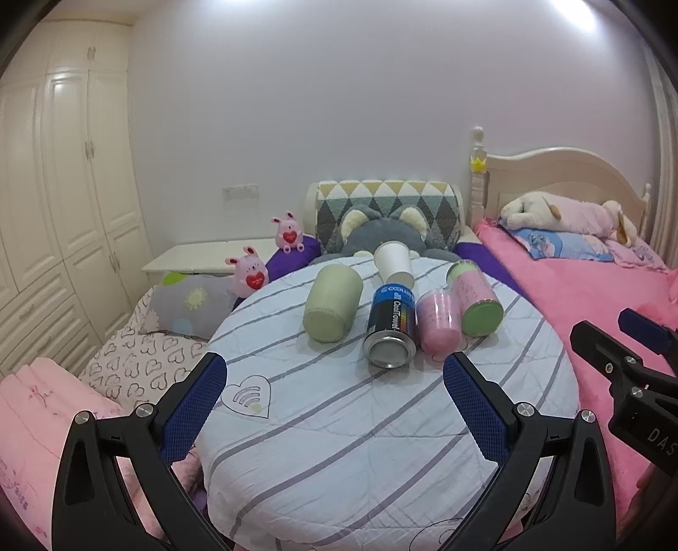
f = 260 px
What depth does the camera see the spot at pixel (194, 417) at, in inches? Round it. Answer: 3
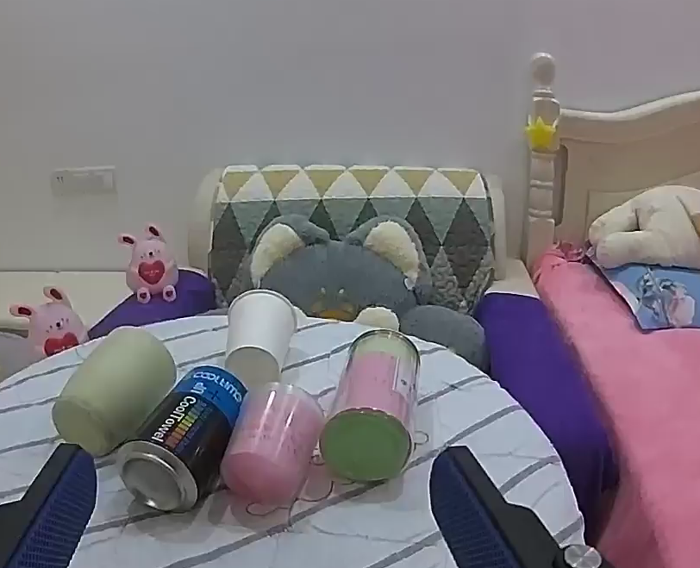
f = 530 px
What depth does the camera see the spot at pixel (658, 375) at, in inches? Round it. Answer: 30
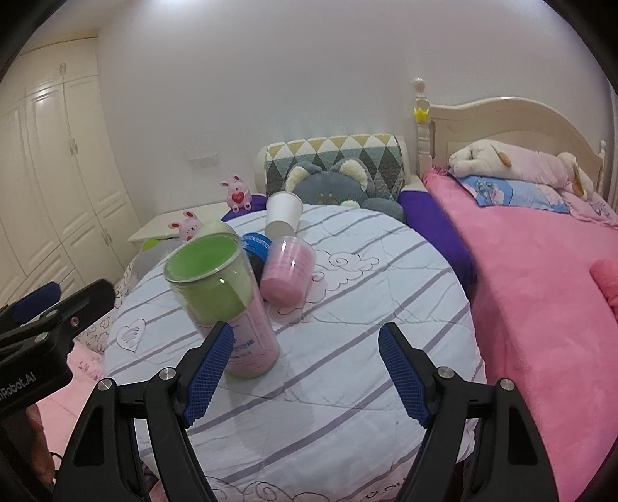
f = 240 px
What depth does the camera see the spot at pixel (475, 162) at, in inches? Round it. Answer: 31
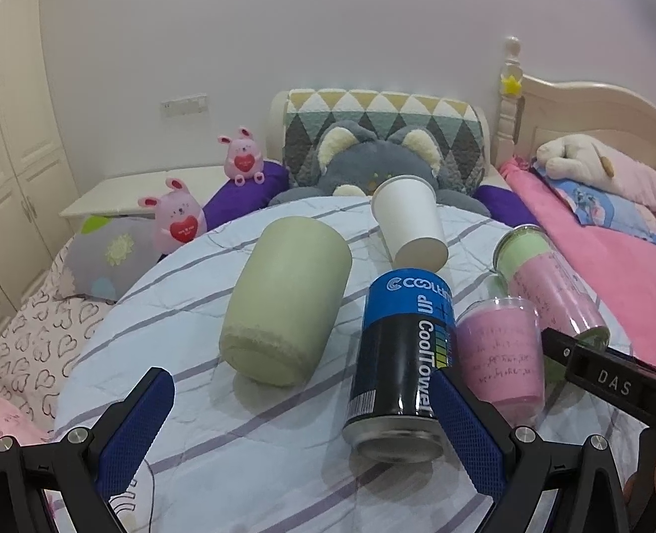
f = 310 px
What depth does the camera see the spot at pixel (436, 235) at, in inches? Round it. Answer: 10
